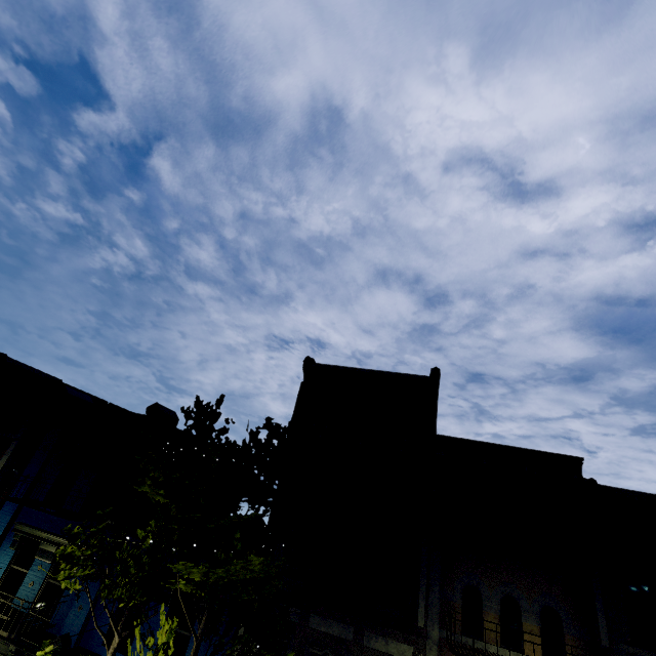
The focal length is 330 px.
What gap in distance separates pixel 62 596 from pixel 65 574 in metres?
7.92

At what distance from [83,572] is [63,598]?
808cm

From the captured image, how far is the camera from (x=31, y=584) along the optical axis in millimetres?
11398

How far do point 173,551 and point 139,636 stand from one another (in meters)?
2.34

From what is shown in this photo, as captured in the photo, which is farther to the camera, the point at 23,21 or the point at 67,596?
the point at 23,21

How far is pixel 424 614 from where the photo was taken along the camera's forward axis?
9.10 m

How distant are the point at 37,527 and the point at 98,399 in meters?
6.68

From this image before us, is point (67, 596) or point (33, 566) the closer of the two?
point (67, 596)

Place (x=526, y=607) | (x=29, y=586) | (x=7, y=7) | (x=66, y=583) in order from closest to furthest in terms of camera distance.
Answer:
(x=66, y=583) < (x=526, y=607) < (x=29, y=586) < (x=7, y=7)

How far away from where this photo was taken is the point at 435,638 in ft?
29.1

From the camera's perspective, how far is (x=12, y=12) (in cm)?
7762

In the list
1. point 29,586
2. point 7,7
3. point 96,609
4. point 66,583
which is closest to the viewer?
point 66,583

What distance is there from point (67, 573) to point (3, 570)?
10298 millimetres

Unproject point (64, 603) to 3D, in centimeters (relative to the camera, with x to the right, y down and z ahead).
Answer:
(-880, 918, 1094)

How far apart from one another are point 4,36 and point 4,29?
1.45 meters

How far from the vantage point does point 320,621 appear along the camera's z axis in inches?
374

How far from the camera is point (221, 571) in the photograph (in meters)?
6.83

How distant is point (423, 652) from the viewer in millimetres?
8727

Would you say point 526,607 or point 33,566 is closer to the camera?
point 526,607

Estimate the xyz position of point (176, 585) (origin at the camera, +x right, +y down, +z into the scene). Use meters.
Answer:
(-3.21, 5.48, 6.97)

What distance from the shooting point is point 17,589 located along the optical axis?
11531mm

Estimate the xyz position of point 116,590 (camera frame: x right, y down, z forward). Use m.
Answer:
(-4.33, 5.37, 6.70)

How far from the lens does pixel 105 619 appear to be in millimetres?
10477
